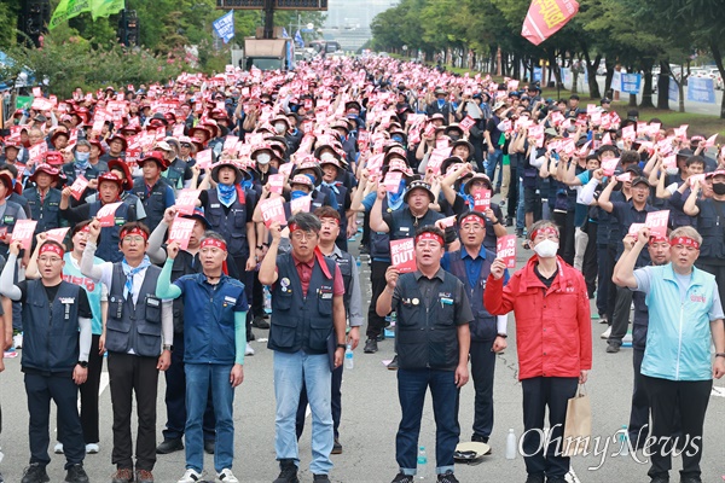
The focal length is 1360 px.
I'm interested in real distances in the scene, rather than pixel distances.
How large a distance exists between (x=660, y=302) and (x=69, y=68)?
29.2 m

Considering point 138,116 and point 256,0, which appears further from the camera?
point 256,0

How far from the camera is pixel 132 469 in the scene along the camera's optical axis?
9.13m

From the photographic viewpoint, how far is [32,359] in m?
9.05

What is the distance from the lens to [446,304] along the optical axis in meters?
8.88

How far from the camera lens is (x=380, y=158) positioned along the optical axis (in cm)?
1465

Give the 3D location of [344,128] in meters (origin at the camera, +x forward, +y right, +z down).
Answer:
(21.56, -0.28, -1.79)

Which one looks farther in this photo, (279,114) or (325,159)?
(279,114)

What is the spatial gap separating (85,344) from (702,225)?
628cm

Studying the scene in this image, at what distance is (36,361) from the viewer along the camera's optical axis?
9.04m

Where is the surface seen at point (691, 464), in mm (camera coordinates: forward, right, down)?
(8875, 2142, 1450)

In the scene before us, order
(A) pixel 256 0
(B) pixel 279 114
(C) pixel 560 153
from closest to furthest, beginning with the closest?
(C) pixel 560 153 → (B) pixel 279 114 → (A) pixel 256 0

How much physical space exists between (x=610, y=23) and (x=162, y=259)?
3997cm

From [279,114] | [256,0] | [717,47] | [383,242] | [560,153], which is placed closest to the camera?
[383,242]

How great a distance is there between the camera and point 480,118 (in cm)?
2591

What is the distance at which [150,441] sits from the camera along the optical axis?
908 cm

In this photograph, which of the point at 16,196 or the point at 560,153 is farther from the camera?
the point at 560,153

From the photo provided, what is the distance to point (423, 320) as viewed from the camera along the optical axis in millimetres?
8867

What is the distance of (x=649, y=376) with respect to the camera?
8883 mm

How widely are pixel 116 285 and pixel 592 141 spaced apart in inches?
441

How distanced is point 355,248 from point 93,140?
4.80 m

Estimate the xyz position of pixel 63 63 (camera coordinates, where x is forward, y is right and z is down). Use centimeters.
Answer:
(3553, -779, -464)

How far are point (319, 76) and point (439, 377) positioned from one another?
184 feet
